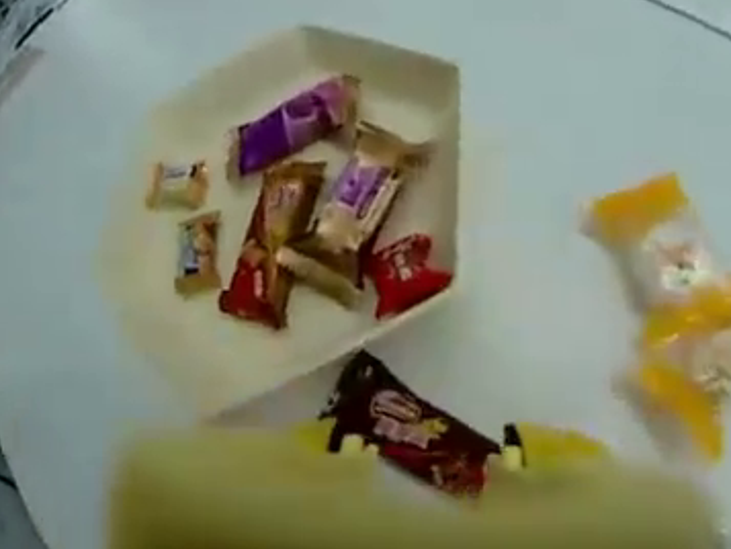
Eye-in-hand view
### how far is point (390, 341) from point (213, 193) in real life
13 cm

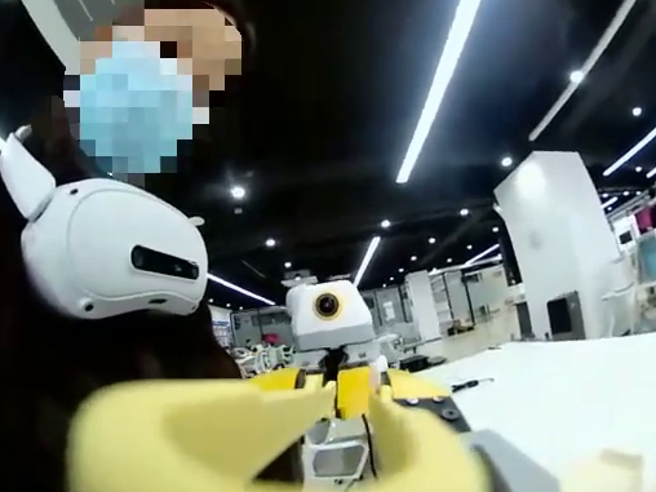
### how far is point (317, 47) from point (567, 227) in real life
295 cm

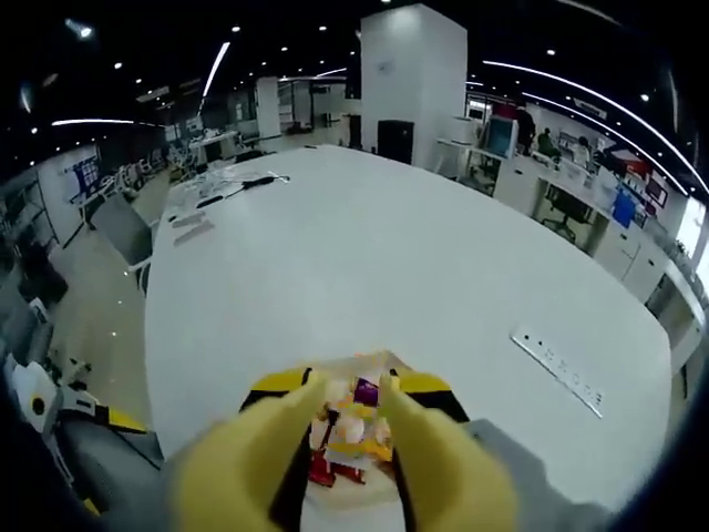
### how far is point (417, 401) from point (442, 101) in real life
308 cm

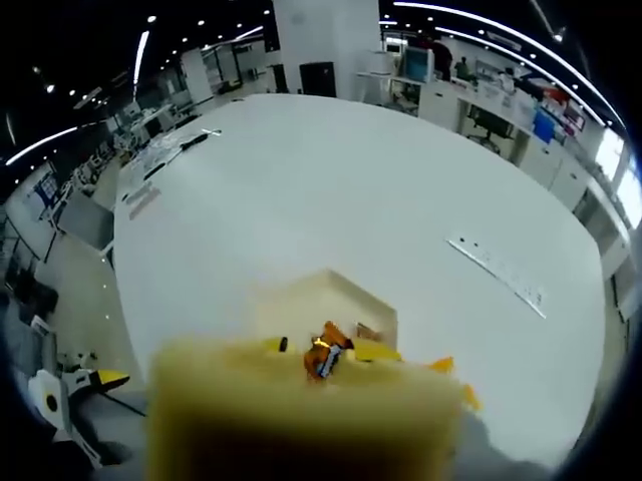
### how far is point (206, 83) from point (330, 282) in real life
679 cm

